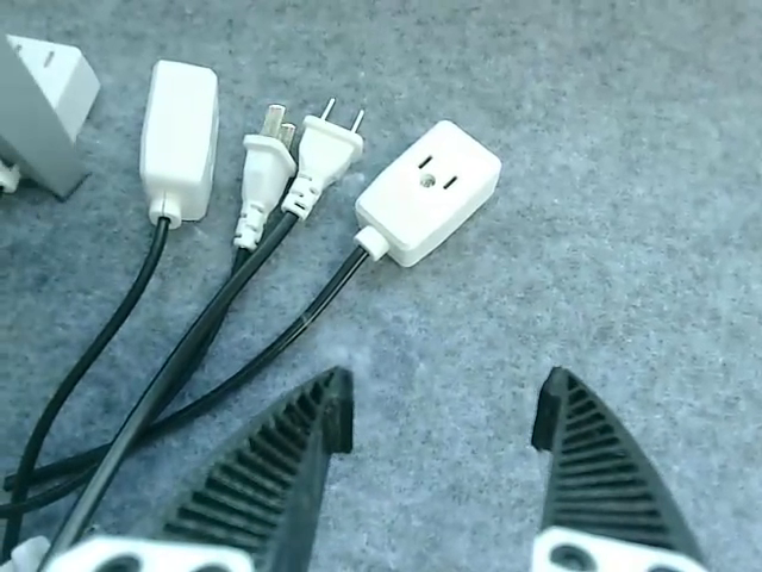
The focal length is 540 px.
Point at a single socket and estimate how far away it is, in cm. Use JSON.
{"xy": [426, 188], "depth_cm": 18.1}
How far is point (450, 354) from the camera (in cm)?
18.0
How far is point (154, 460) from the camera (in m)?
0.161
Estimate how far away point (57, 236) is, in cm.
19.0
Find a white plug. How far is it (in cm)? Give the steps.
Pixel: (328, 141)
Endpoints: (298, 154), (348, 167)
Size in the image = √((348 − 298)² + (167 − 154)²) = 52 px
Physical size ≈ 1.8 cm
Distance from the camera = focal length × physical size / size in the image = 540 × 1.8 / 52 = 18.7 cm
